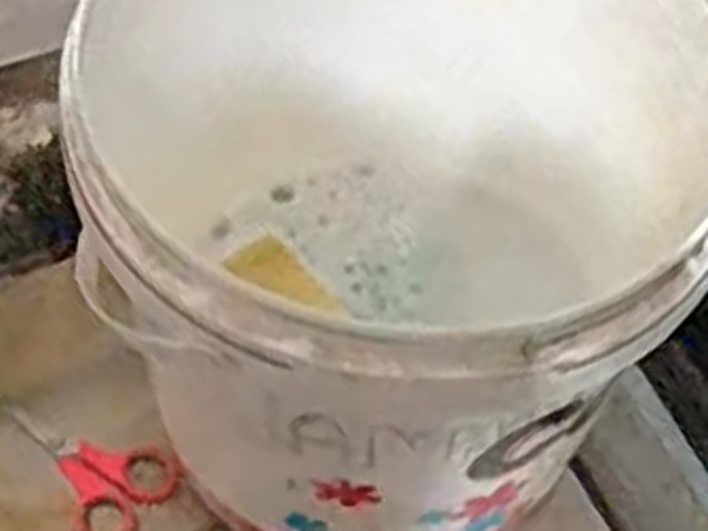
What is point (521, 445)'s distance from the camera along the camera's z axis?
60.7 centimetres

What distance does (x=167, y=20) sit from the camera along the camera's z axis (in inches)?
27.09

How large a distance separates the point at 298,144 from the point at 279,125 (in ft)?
0.08

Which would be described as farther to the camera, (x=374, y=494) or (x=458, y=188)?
(x=458, y=188)

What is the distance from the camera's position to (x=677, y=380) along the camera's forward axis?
0.79 meters

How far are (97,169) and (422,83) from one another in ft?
1.00

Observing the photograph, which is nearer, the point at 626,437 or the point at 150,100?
the point at 150,100

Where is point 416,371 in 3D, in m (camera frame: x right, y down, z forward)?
(0.024, 0.041, 0.494)

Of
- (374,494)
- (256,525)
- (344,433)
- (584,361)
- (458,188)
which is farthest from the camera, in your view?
(458,188)

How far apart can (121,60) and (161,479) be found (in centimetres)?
24.9

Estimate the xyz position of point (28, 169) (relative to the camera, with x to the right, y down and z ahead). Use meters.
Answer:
(-0.342, -0.102, 1.349)

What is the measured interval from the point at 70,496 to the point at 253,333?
1.066 ft

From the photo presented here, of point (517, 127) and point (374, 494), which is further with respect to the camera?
point (517, 127)

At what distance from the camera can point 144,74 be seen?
71.2 cm

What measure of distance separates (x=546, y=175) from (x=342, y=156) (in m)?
0.14

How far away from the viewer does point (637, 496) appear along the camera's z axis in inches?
32.57

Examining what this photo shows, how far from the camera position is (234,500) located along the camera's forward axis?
743 mm

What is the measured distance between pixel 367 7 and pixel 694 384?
0.993ft

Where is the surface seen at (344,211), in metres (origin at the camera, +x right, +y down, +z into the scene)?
(-0.006, -0.036, 0.849)

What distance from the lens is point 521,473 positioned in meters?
0.65

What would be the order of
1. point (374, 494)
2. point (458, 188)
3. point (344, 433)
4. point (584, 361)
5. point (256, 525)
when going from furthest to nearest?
point (458, 188) > point (256, 525) > point (374, 494) > point (344, 433) > point (584, 361)

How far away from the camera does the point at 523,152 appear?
78.0cm

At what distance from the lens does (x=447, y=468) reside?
0.60m
